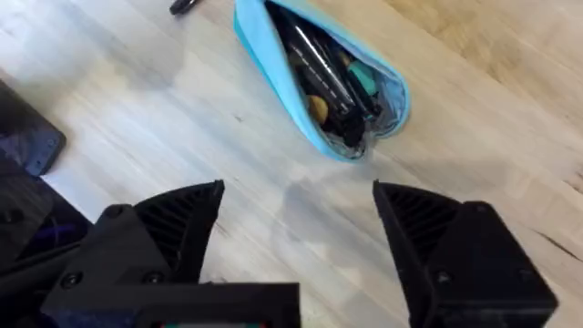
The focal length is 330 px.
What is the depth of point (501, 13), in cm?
36.2
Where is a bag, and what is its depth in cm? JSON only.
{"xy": [256, 26], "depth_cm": 33.5}
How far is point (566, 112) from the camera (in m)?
0.36
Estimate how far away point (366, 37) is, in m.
0.39
